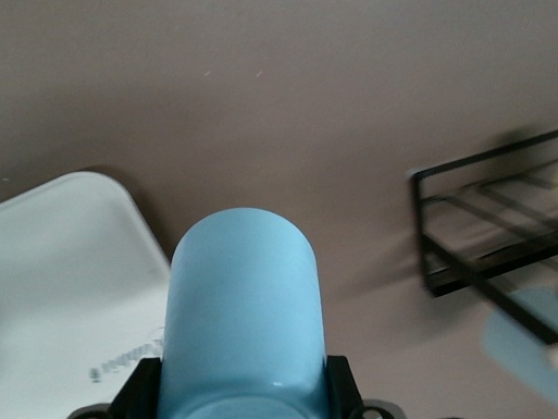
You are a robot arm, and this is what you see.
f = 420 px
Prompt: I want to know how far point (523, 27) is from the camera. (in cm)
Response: approximately 35.2 centimeters

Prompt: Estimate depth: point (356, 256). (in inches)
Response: approximately 15.5 inches

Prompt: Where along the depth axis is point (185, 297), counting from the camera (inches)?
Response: approximately 6.3 inches

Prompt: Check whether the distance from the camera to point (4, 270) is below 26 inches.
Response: yes

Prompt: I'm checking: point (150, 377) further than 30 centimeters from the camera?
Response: no

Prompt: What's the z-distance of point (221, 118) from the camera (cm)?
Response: approximately 32.3 centimeters

